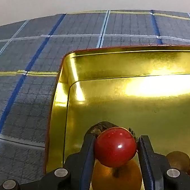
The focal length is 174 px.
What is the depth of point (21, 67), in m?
0.250
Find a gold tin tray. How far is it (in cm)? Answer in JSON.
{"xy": [143, 64], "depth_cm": 21.2}
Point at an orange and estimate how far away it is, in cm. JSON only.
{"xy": [116, 181], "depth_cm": 11.3}
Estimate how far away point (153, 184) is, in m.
0.071
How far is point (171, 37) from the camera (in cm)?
30.1
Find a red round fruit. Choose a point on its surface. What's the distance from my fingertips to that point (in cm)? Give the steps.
Where the fingertips would meet: at (115, 139), depth ~ 13.1 cm
Red round fruit: at (115, 150), depth ~ 10.3 cm
Forward = object depth - fingertip depth = 10.3 - 13.1 = -2.8 cm
Right of the fingertips ~ 0.0 cm
Down from the fingertips ~ -0.1 cm
Total distance = sqrt(forward**2 + right**2 + down**2) = sqrt((-2.8)**2 + 0.0**2 + (-0.1)**2) = 2.8 cm
